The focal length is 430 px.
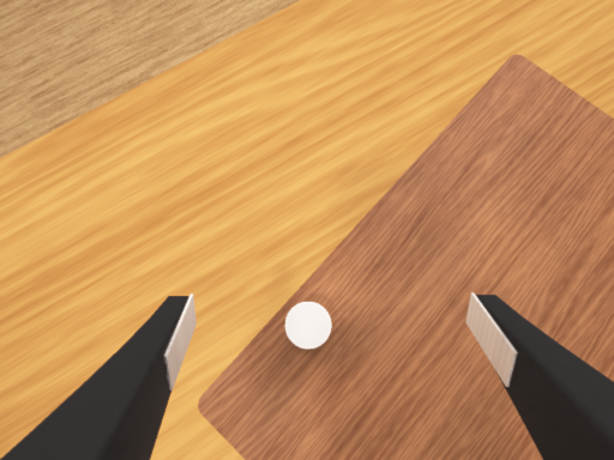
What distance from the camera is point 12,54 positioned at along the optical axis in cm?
148.0

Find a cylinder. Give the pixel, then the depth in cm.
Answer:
[308, 325], 26.9 cm

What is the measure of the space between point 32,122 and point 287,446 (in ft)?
4.947

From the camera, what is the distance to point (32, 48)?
1488mm

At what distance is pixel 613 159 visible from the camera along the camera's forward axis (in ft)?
1.219

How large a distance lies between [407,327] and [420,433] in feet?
0.247

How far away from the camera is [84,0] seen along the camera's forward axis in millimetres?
1546

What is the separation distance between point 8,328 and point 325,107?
0.313 metres

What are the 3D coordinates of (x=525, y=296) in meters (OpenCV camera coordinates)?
(0.174, 0.053, 0.338)

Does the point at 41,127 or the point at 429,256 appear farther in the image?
the point at 41,127

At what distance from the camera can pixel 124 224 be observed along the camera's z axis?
35.1cm

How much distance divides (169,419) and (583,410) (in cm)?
30.1

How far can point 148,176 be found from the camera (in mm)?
363

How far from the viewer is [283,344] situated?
32.6cm

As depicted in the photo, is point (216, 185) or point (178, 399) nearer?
point (178, 399)

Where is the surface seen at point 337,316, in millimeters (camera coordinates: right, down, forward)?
(24, 68, 332)

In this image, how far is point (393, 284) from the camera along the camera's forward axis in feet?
1.114

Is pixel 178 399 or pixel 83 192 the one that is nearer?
pixel 178 399
